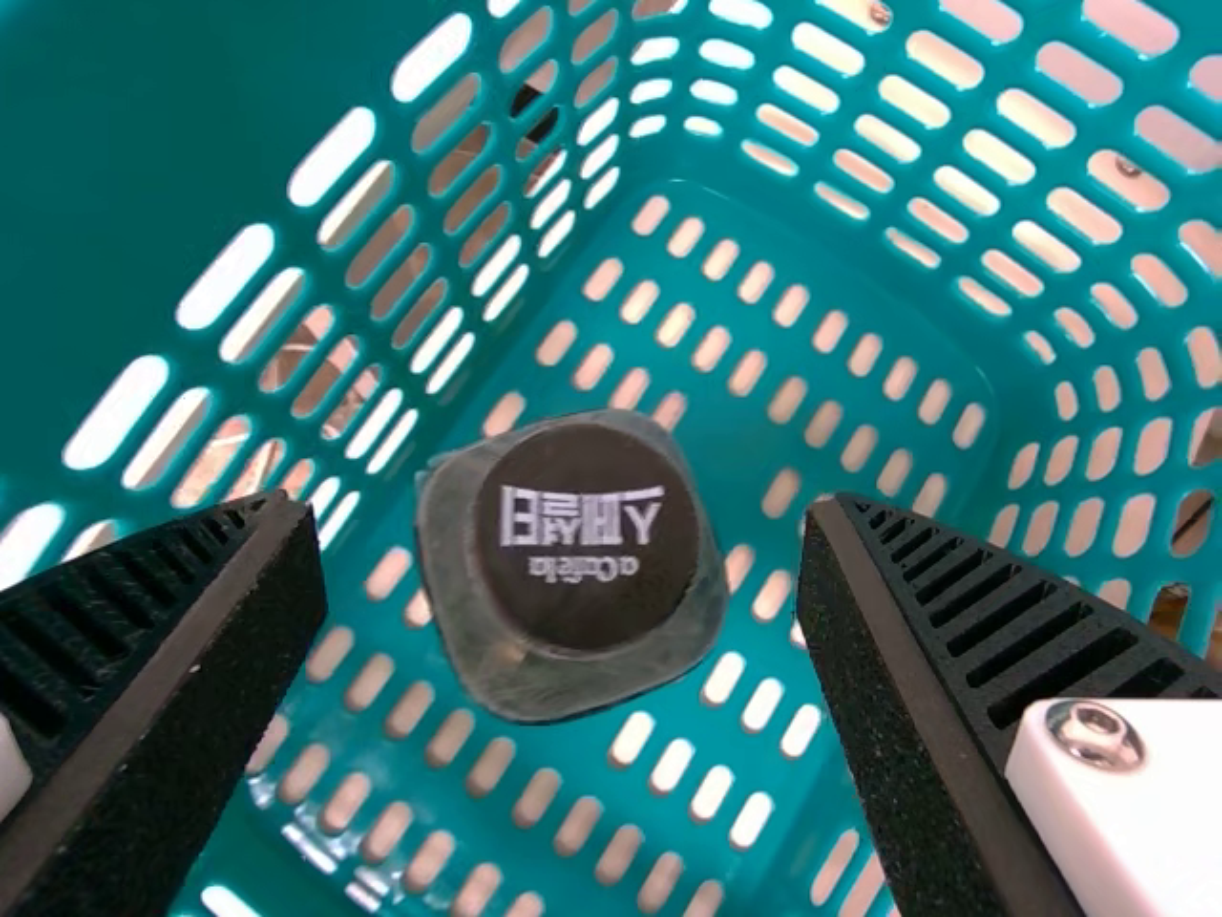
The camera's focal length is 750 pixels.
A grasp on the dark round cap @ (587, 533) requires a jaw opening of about 0.037 m.
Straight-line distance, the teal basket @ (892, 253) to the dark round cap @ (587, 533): 0.242 m.
